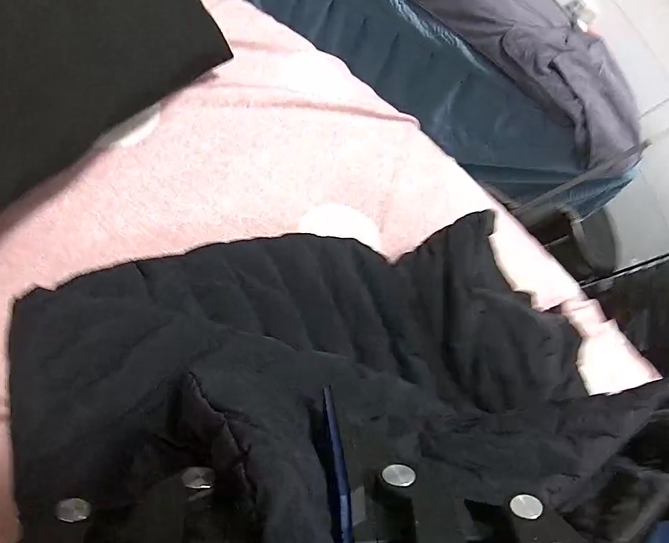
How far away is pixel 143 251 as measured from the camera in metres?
0.245

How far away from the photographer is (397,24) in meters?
0.771

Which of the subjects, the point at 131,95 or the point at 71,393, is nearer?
the point at 71,393

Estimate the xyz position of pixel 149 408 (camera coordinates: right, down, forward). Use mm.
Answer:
(-79, 59, 160)

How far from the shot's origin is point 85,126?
0.216 m

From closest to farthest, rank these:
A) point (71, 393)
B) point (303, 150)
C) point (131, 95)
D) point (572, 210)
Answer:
point (71, 393)
point (131, 95)
point (303, 150)
point (572, 210)

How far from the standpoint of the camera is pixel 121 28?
0.220 metres

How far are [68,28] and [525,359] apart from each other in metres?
0.373

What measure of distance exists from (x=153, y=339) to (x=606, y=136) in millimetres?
867

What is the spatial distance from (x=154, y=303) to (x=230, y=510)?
13.7 cm

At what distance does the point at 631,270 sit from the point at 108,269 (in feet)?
5.203

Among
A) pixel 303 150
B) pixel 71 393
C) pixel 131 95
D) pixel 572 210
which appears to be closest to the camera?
pixel 71 393

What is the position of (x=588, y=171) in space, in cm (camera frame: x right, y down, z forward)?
(53.7, -21.3, 74.3)

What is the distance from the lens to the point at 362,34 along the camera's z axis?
838 millimetres

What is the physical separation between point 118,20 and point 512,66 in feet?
2.319

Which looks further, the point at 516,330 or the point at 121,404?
the point at 516,330

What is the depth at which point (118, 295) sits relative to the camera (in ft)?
0.645

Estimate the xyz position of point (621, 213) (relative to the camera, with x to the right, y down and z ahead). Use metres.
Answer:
(1.052, -0.221, 1.248)

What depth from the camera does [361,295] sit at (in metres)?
0.256

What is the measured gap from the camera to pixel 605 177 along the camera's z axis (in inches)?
31.27

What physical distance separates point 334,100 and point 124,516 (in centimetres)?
38.9

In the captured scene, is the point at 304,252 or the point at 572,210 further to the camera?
the point at 572,210

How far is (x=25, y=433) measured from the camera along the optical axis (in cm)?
14.5
